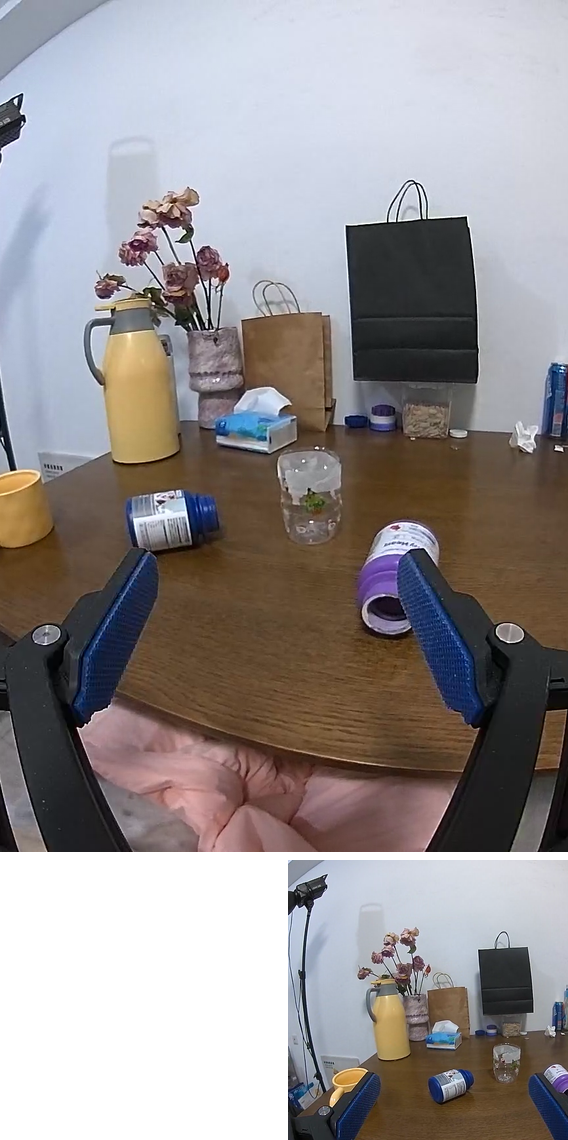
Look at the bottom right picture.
What does the blue bottle at (451, 1085) measure lengthwise?
[A] 4.1 in [B] 14.6 in [C] 6.3 in [D] 9.6 in
A
Which is the more distant of the yellow thermos at (390, 1021) and the purple bottle at (560, 1080)?
[A] the yellow thermos [B] the purple bottle
A
How far from the purple bottle at (560, 1080) is the brown table at (483, 1126)?
[A] 1.7 in [B] 3.5 in [C] 7.3 in
C
